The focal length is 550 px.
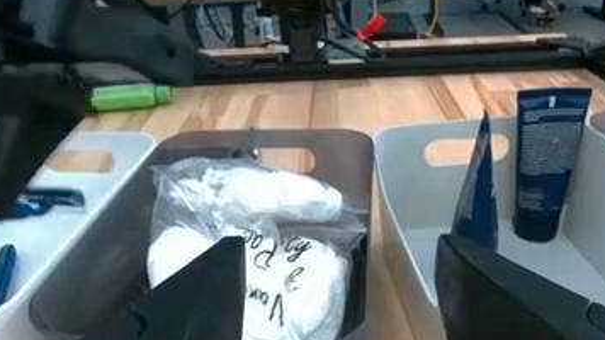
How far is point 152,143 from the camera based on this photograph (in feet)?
1.22

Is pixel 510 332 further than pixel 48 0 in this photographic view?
No

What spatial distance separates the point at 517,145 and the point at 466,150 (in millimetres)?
33

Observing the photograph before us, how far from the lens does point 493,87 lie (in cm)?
66.8

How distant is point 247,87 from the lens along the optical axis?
71.8cm

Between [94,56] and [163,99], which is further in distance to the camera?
[163,99]

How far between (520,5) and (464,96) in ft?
12.61

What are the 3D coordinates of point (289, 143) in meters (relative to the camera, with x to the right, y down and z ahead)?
(-0.008, -0.018, 0.370)

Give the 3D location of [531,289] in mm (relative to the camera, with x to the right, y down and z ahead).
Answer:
(33, 17, 79)

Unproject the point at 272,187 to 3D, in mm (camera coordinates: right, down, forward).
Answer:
(-15, 9, 284)

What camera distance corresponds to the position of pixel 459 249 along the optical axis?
96 mm

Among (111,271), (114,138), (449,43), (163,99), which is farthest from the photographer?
(449,43)

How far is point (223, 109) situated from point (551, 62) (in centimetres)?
42.4

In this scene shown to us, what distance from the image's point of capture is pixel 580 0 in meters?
4.46

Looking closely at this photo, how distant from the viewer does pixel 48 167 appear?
40.5 cm

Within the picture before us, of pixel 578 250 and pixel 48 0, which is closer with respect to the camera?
pixel 48 0

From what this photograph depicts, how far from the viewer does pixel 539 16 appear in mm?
3838

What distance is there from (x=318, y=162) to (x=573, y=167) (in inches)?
6.41

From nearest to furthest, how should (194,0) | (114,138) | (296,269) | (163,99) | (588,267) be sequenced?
(296,269)
(588,267)
(114,138)
(163,99)
(194,0)

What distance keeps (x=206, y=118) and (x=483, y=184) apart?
15.16 inches

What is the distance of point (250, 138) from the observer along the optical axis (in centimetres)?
37.3

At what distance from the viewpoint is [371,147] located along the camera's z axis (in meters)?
0.35

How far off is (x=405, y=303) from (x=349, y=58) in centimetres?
48.8
